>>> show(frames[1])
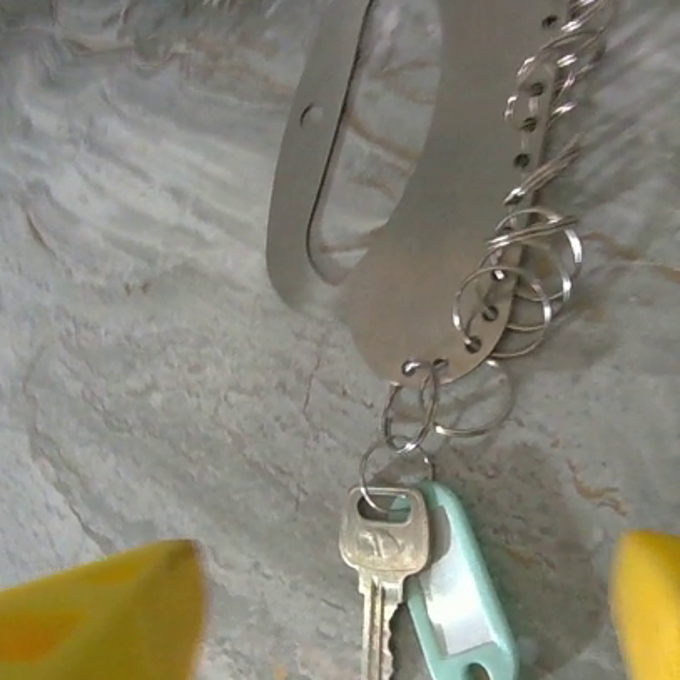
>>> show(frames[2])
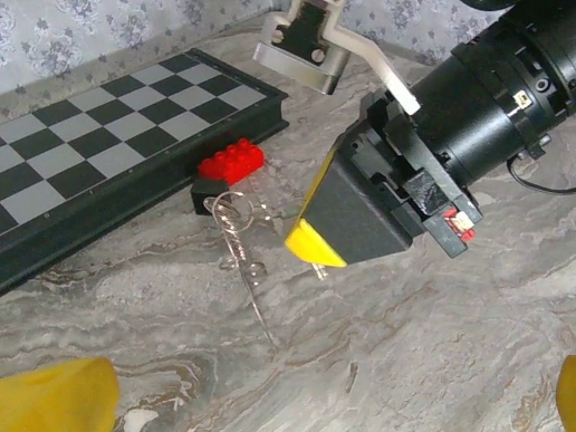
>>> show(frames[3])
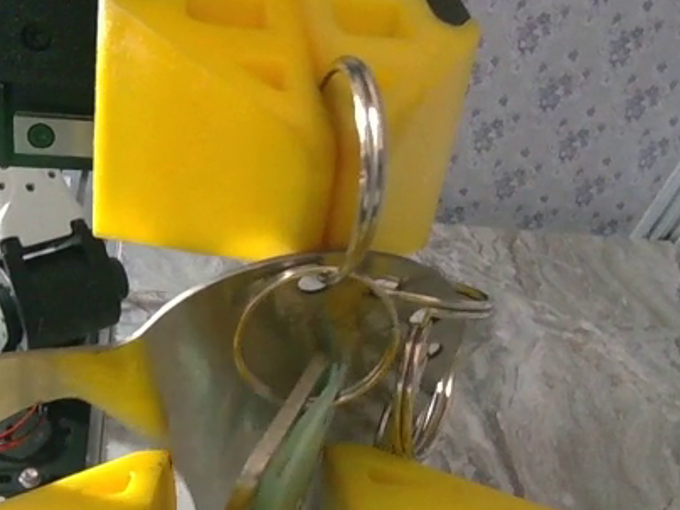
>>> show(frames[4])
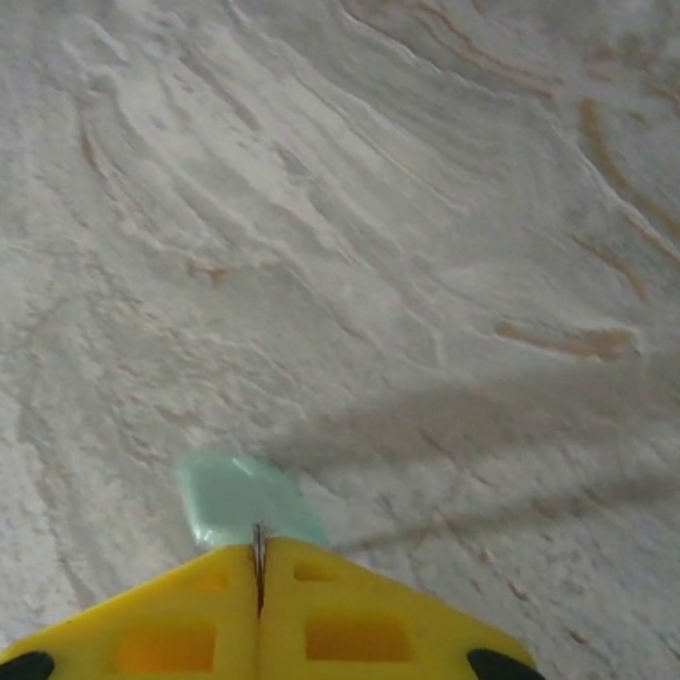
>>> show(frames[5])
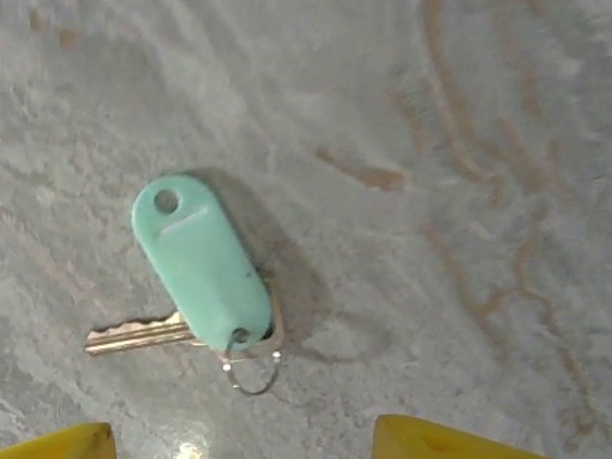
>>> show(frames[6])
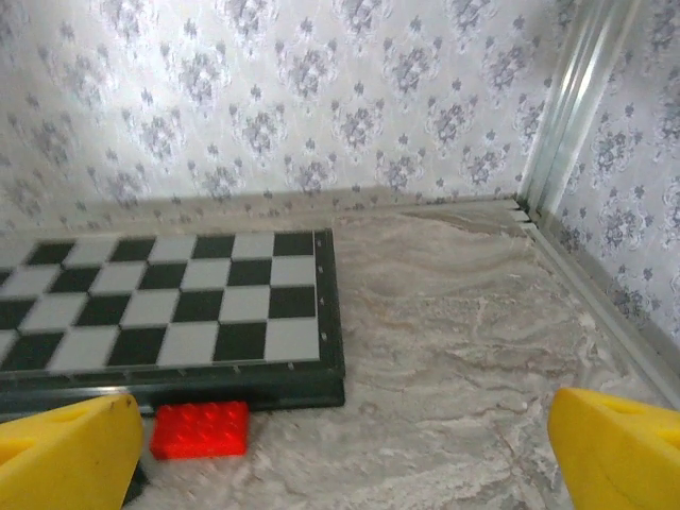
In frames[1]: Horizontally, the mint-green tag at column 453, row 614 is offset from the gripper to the right.
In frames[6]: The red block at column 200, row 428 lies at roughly 11 inches from the camera.
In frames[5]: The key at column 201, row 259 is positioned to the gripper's left.
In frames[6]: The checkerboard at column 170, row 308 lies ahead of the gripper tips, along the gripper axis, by 9 inches.
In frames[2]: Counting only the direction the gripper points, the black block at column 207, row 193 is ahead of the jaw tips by 12 inches.
